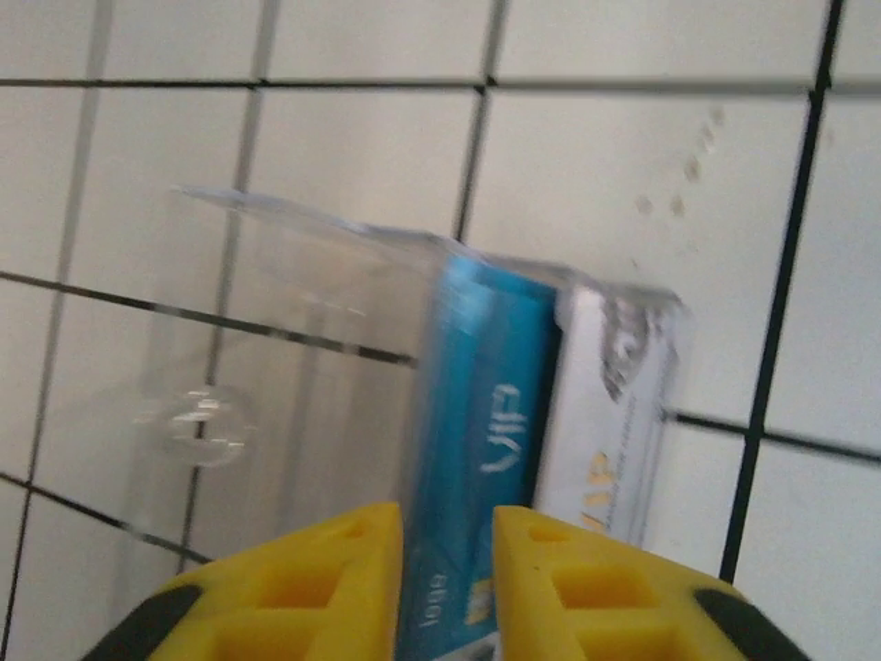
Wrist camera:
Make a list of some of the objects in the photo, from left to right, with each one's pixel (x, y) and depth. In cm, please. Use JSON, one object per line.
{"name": "clear plastic container", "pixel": [292, 373], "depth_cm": 21.2}
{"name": "blue box", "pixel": [493, 343], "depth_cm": 12.1}
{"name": "white box", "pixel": [618, 358], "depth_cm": 14.1}

